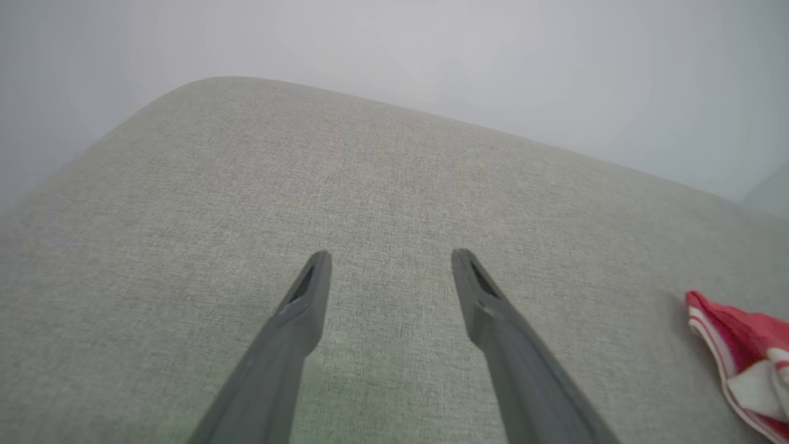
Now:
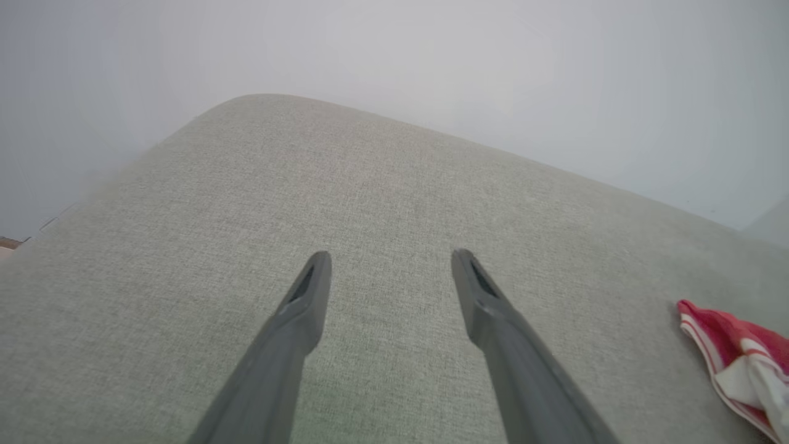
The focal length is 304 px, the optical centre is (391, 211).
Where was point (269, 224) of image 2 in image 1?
[212, 234]
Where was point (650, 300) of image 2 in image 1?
[659, 295]
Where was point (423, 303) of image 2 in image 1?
[399, 323]
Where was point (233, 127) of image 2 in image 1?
[176, 118]
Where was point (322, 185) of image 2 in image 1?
[279, 182]
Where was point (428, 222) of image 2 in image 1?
[406, 220]
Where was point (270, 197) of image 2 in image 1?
[215, 201]
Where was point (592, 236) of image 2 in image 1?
[592, 223]
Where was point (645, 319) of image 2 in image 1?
[656, 318]
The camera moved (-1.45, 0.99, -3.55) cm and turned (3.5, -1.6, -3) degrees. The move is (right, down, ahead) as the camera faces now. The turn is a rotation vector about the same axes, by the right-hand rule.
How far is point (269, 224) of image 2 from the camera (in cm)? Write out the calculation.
Same point in image 1: (212, 234)
Lens distortion: small
With the camera's turn undone = (212, 234) rotated by (-3.5, 1.6, 3) degrees = (221, 243)
Parallax in x = 221 - 269 = -48 px
Pixels from centre = 221 - 391 = -170 px
Depth = (focal length · move right - pixels from centre · move ahead) / parallax = (304 · (-1.45) - (-170) · (-3.55)) / (-48) = (-440.8 - 603.5) / (-48) = -1044.3 / (-48) = 21.8 cm
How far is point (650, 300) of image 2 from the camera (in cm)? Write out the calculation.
Same point in image 1: (659, 295)
Lens distortion: too large to triangulate
Estimated depth ≈ 22.4 cm
